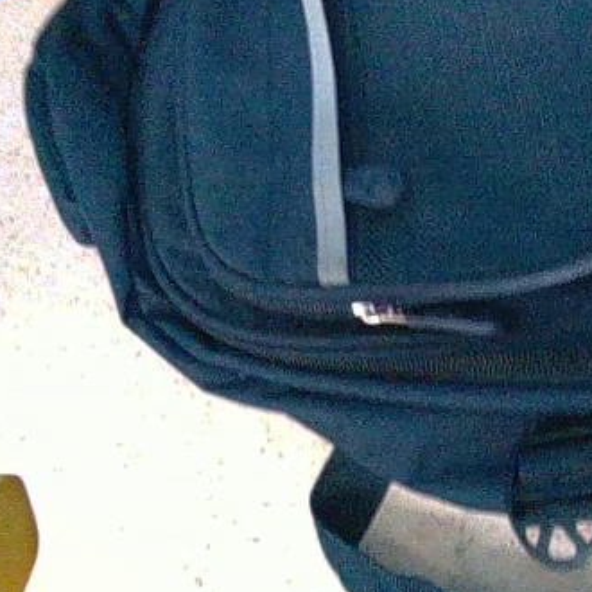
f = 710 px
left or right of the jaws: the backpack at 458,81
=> Right.
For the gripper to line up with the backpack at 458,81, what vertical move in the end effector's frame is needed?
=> 2.1 cm up.
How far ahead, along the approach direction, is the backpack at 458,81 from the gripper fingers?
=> 15.6 cm.
